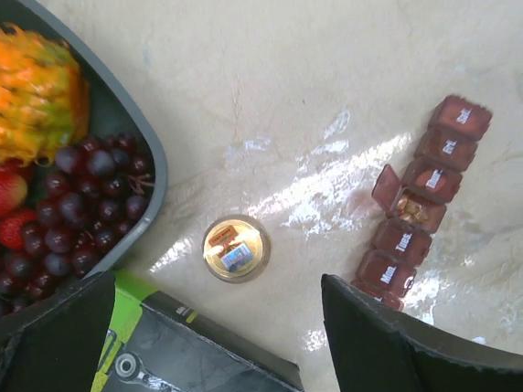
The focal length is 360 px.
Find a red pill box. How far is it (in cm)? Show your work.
Pixel: (456, 114)
Opposite edges: (435, 108), (489, 125)
Span in pixels = sqrt((489 - 435)**2 + (125 - 108)**2) = 57 px
True span ~ 4.3 cm
Distance from the camera = focal length * true span / span in pixels = 360 * 4.3 / 57 = 27.2 cm
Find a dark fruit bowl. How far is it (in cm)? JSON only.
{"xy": [115, 114], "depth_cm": 32.1}
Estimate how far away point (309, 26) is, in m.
0.324
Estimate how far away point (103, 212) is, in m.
0.276
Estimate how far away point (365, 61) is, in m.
0.318
